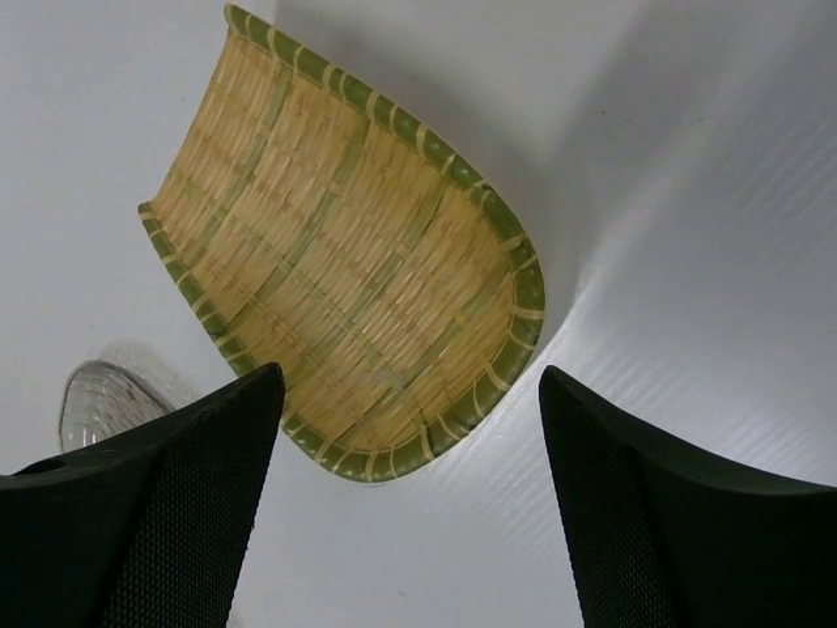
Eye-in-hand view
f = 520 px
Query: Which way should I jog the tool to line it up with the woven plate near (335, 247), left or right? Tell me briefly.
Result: Left, I think.
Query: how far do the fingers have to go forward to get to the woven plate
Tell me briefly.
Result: About 111 millimetres.
